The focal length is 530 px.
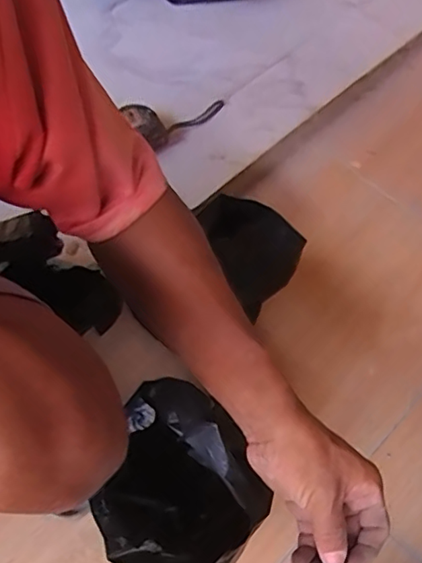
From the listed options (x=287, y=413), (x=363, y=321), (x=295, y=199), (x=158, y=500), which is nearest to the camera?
(x=287, y=413)

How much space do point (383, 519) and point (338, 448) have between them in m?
0.067

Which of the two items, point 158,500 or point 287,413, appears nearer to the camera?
point 287,413

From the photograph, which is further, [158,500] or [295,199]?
[295,199]

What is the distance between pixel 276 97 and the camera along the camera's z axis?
0.886 meters

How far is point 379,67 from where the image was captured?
3.042ft

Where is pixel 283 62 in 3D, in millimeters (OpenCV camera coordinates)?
(122, -326, 922)

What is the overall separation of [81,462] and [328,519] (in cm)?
17.1

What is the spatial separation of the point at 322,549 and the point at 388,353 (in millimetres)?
392

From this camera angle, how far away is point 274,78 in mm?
908

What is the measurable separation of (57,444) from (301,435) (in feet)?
0.536

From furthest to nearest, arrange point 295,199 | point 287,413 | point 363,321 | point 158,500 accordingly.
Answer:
point 295,199 → point 363,321 → point 158,500 → point 287,413

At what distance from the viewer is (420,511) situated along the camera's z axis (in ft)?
1.865

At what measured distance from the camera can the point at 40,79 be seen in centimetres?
32.3

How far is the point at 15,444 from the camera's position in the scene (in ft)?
0.788

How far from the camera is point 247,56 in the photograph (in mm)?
938

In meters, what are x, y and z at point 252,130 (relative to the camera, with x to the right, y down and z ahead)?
(0.067, -0.208, 0.847)

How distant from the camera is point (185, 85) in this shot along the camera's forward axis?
91.2 cm

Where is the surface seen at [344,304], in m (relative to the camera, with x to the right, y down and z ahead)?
(0.187, 0.033, 0.732)

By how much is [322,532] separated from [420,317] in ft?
1.453

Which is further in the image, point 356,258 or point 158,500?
point 356,258

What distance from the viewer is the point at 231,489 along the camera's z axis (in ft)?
1.349

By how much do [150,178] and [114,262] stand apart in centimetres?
7.1
